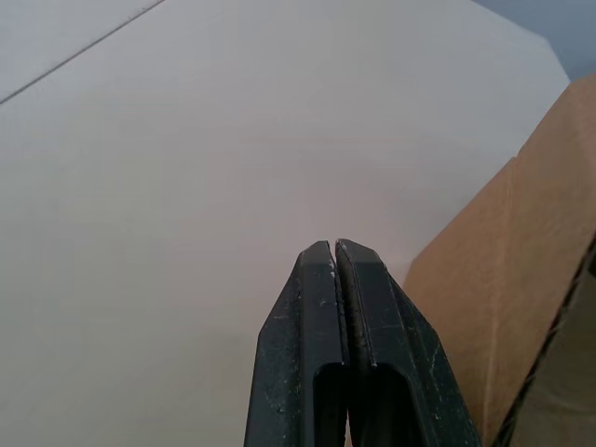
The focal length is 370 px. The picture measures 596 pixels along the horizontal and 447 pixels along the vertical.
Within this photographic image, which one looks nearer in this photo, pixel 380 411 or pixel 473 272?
pixel 380 411

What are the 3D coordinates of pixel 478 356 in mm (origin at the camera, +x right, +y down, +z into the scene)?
(35, 26, 71)

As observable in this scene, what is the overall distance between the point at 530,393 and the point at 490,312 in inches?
0.73

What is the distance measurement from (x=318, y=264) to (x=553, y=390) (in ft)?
0.147

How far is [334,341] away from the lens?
0.060 meters

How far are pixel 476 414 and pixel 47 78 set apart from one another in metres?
0.205

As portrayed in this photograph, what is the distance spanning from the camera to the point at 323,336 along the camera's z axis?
61 millimetres

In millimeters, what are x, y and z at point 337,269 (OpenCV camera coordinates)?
(9, 10, 81)

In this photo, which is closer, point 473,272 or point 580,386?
point 580,386

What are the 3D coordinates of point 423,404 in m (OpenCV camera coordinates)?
(0.019, 0.027, 0.054)

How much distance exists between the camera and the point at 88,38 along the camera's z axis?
7.59 inches

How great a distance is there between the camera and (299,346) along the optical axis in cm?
6.1

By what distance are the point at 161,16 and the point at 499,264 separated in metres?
0.239

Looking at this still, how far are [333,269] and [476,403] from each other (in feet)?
0.115

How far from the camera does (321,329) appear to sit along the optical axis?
0.062 meters

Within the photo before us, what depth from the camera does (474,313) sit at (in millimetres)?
81

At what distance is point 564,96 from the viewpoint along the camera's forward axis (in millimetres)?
103

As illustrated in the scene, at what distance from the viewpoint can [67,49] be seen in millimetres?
183

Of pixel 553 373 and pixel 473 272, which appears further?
pixel 473 272

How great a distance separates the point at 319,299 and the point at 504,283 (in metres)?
0.041

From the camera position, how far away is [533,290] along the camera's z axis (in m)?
0.067
